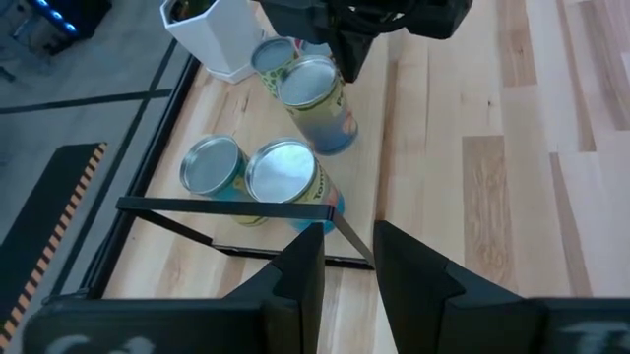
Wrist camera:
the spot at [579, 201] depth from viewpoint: 0.329 meters.
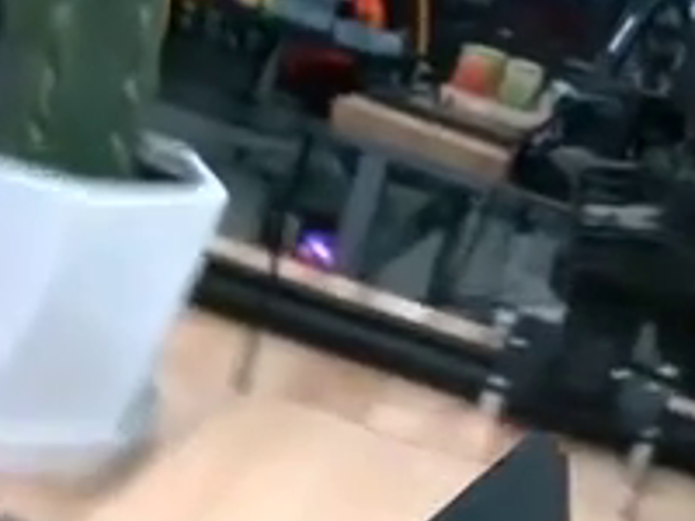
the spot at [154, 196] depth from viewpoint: 0.510 meters.
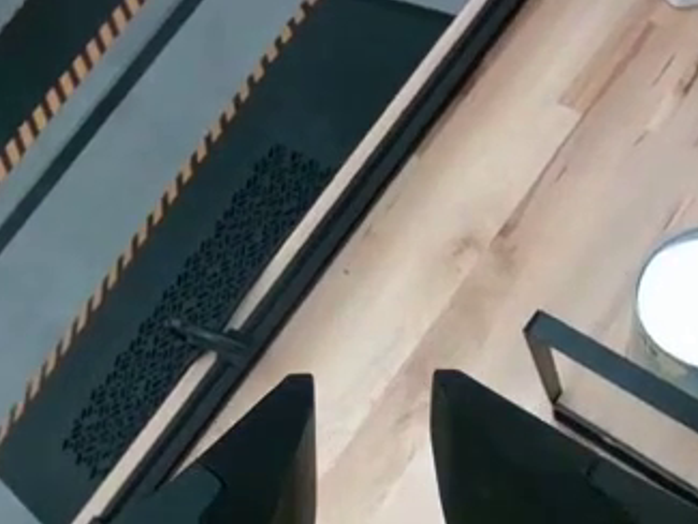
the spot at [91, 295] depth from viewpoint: 1.754 meters.
